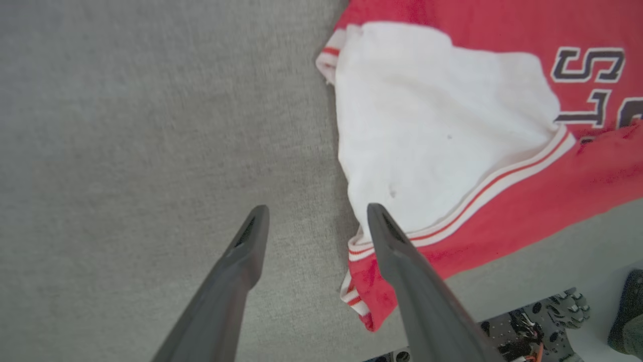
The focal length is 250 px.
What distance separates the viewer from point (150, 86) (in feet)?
0.393

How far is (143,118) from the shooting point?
12.3cm

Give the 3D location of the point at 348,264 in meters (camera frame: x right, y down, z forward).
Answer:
(0.017, 0.061, 0.161)

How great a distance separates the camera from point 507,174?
0.164 metres

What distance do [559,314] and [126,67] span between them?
0.774 m

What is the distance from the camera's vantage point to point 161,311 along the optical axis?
156 millimetres

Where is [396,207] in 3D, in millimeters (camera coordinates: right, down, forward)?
(45, 22, 151)

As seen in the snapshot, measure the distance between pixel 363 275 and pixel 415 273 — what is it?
0.095 metres

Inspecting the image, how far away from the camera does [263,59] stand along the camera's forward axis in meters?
0.126

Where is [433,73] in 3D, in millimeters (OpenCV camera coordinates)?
(61, -54, 135)

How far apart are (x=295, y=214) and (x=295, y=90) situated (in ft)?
0.247

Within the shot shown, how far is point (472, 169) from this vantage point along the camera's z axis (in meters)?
0.158

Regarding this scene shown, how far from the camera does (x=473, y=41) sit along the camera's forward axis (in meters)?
0.138

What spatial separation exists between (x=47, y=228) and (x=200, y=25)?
0.136 meters

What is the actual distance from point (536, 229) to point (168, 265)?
0.259m

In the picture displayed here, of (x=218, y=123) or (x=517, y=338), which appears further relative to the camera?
(x=517, y=338)

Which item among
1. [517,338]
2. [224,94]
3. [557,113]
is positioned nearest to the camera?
[224,94]

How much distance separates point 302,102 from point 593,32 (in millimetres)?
196

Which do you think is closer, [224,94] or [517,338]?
[224,94]

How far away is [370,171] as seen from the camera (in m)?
0.142

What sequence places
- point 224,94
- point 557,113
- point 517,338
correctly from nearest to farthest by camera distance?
point 224,94 → point 557,113 → point 517,338

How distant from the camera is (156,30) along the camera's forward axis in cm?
11.3
